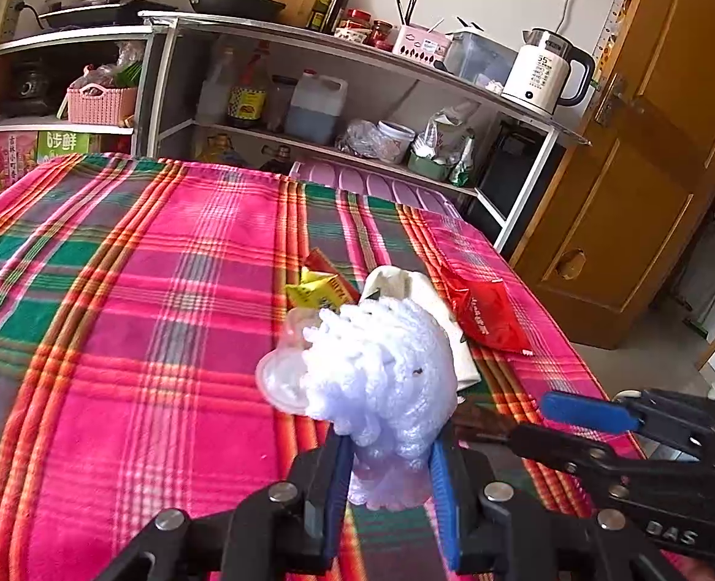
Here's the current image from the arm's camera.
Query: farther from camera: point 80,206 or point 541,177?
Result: Point 541,177
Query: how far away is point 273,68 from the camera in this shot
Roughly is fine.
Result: Around 105 cm
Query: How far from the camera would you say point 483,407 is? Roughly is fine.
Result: Around 22 cm
